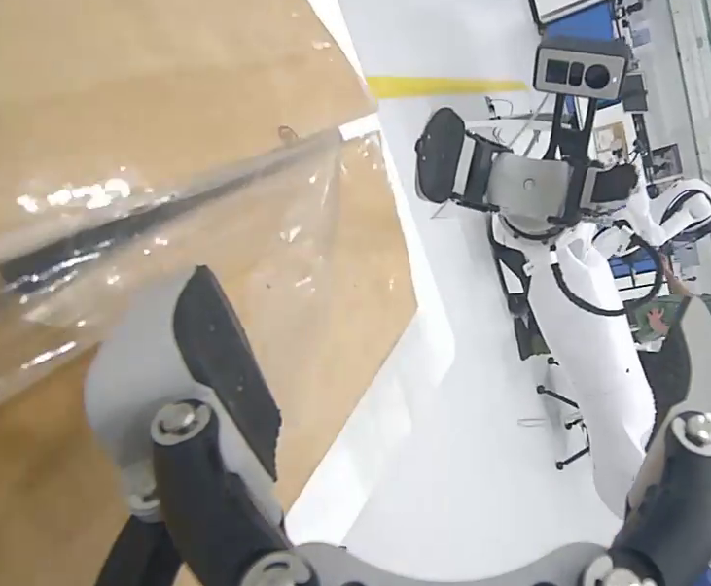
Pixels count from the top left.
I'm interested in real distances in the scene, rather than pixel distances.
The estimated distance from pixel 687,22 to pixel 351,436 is 734.1 cm.
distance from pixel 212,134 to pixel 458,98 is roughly 294.0 cm
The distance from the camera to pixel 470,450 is 225.1 cm.
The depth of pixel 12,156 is 12.3 cm.
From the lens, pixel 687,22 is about 516.7 cm away.
